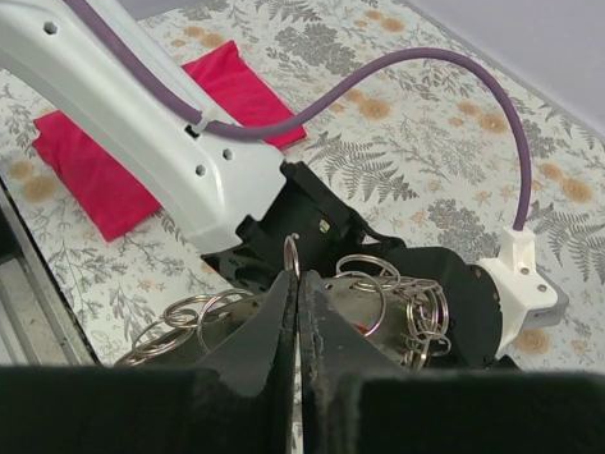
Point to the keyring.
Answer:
[443,311]

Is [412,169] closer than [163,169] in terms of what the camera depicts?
No

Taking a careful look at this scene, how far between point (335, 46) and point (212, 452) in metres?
0.817

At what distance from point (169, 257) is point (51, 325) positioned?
13.3cm

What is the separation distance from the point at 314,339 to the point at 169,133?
0.594 feet

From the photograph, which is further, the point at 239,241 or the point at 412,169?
the point at 412,169

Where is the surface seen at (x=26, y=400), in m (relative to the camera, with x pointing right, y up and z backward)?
(-0.018, -0.012, -0.033)

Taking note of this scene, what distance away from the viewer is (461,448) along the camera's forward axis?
31 mm

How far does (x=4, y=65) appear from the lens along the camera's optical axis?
24.3 centimetres

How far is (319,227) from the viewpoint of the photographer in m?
0.291

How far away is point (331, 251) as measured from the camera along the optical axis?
29.5 cm

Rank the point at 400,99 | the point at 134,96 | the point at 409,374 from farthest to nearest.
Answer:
the point at 400,99 > the point at 134,96 > the point at 409,374

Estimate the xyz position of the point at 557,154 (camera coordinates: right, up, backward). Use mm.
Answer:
(352, 101, -687)

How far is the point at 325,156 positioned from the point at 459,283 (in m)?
0.409

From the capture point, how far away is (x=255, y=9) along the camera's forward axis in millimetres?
836

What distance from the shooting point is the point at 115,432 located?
0.105ft

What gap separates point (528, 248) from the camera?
1.231ft

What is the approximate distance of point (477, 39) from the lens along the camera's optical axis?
0.824 meters
